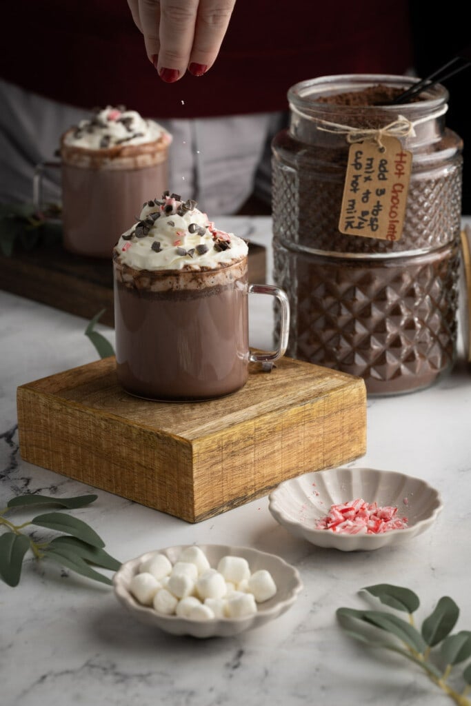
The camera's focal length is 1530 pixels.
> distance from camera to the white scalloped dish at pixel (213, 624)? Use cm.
77.9 centimetres
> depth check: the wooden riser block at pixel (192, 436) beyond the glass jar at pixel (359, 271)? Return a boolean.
false
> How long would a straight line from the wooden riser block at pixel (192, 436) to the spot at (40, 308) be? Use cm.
42.6 centimetres
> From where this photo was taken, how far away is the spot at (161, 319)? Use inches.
37.0 inches
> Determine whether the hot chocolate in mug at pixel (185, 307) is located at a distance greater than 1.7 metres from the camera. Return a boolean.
false
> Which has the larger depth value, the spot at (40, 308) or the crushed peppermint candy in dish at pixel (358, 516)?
the spot at (40, 308)
